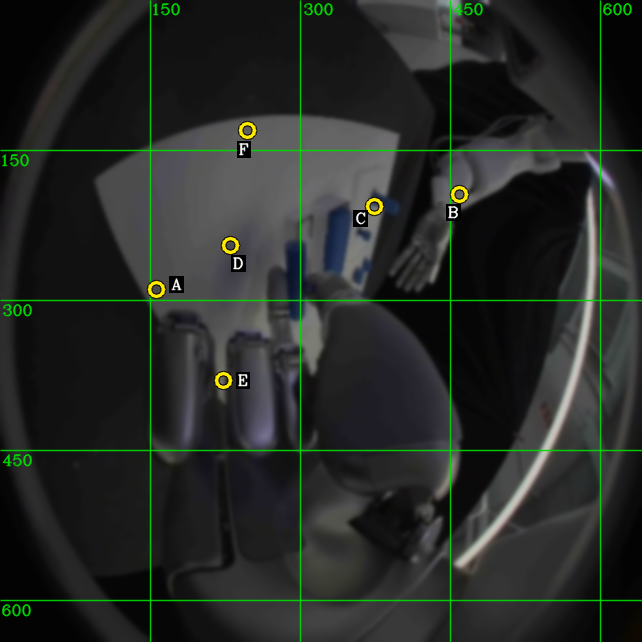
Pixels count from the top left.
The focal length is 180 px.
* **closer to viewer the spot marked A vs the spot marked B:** the spot marked A
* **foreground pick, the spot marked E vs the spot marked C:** the spot marked E
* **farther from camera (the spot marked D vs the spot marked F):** the spot marked D
